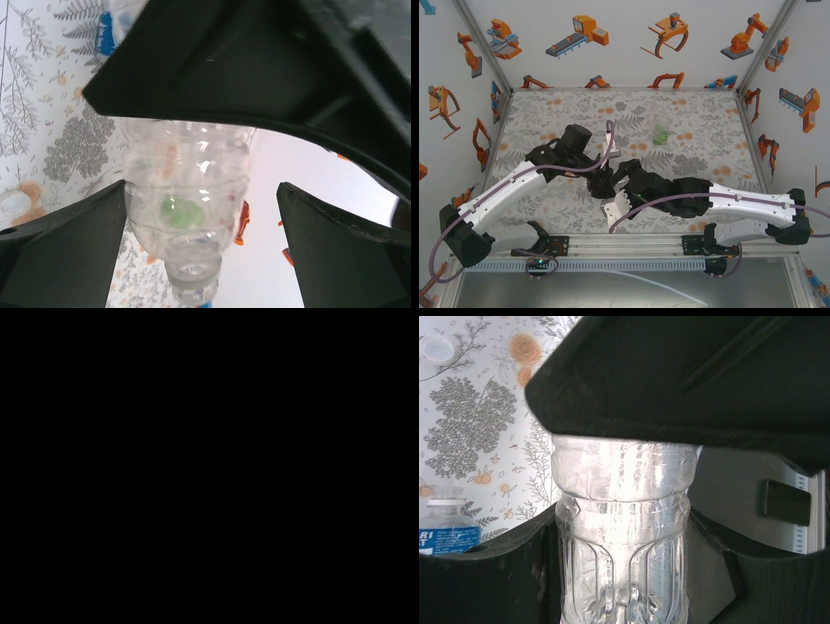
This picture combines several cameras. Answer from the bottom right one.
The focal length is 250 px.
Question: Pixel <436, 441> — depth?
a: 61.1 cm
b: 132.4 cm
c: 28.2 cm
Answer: c

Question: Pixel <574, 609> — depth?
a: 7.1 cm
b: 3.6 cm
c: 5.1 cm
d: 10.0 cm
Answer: d

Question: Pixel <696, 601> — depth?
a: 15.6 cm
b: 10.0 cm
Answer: b

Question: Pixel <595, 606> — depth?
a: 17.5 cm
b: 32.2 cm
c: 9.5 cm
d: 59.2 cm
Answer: c

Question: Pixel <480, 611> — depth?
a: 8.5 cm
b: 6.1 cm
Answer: b

